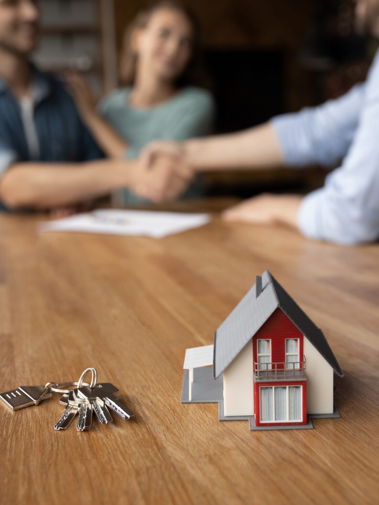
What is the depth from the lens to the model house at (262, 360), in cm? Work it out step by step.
Edges: (183, 375), (343, 374)
True span across the line of sight ≈ 13.1 cm
Span in the image = √((343 − 183)² + (375 − 374)²) = 160 px
Focal length ≈ 640 px
Distance = focal length × true span / span in the image = 640 × 13.1 / 160 = 52.4 cm
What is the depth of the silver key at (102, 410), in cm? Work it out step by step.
Edges: (95, 398), (107, 422)
True span across the line of sight ≈ 2.3 cm
Span in the image = √((107 − 95)² + (422 − 398)²) = 27 px
Distance = focal length × true span / span in the image = 640 × 2.3 / 27 = 54.5 cm
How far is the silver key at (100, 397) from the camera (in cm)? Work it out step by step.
Edges: (76, 391), (133, 416)
True span across the line of sight ≈ 5.5 cm
Span in the image = √((133 − 76)² + (416 − 391)²) = 62 px
Distance = focal length × true span / span in the image = 640 × 5.5 / 62 = 56.8 cm
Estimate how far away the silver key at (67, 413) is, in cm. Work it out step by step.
Edges: (72, 389), (63, 429)
True span across the line of sight ≈ 3.4 cm
Span in the image = √((72 − 63)² + (429 − 389)²) = 41 px
Distance = focal length × true span / span in the image = 640 × 3.4 / 41 = 53.1 cm
